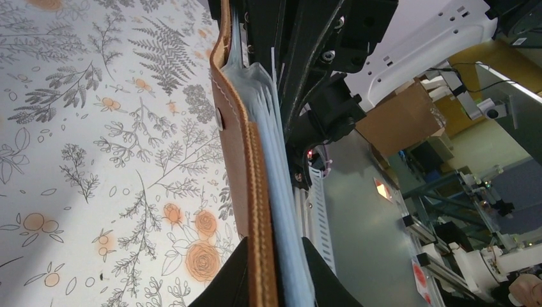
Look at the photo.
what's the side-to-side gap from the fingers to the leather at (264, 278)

Left by 0.3 cm

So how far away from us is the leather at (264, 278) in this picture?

About 5.9 cm

